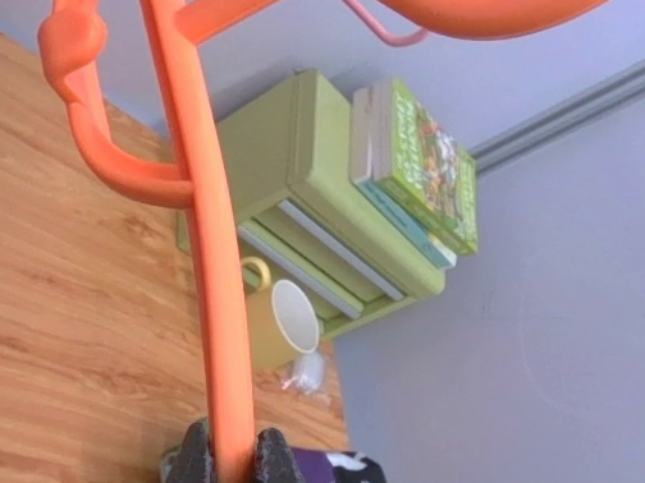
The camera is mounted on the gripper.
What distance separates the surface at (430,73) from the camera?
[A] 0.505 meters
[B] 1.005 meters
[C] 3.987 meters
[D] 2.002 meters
[B] 1.005 meters
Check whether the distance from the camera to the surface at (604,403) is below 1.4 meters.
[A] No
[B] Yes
[B] Yes
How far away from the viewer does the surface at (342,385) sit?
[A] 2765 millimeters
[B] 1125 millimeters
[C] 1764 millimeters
[B] 1125 millimeters
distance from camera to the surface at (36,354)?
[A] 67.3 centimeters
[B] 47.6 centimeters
[A] 67.3 centimeters
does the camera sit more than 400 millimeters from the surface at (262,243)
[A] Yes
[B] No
[A] Yes
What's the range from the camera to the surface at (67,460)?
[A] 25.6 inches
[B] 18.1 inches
[A] 25.6 inches
